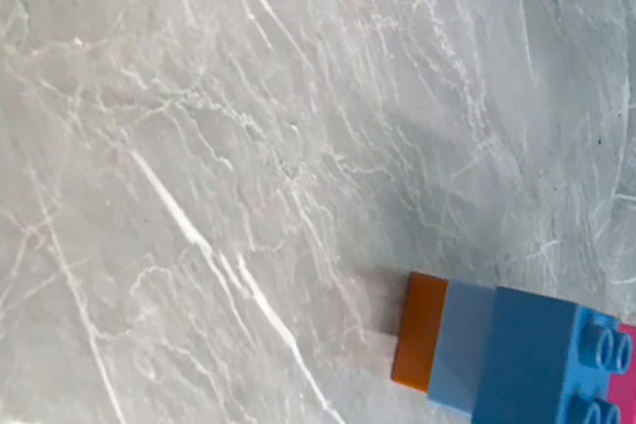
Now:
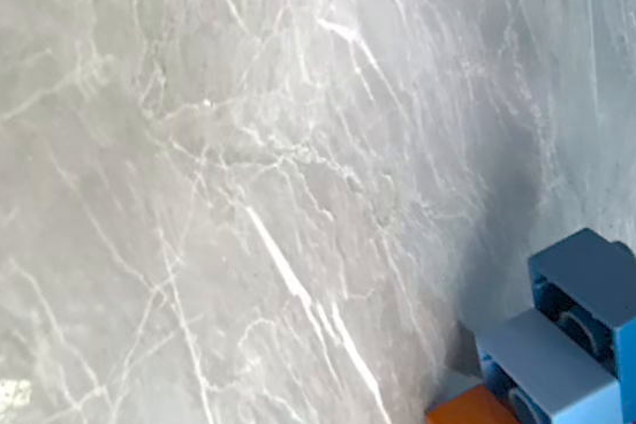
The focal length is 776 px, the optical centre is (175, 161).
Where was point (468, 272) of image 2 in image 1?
[392, 229]
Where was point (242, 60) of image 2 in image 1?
[117, 0]
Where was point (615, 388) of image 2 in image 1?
moved
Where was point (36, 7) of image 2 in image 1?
out of view
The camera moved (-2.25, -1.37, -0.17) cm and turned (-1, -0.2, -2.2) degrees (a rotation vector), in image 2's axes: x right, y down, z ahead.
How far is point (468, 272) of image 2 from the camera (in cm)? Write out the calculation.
Same point in image 1: (392, 229)
Lens distortion: small, but non-square pixels can throw off triangulation
Depth ≈ 22.8 cm
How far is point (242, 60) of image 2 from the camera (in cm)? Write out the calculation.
Same point in image 1: (117, 0)
Lens distortion: small, but non-square pixels can throw off triangulation
Depth ≈ 15.0 cm
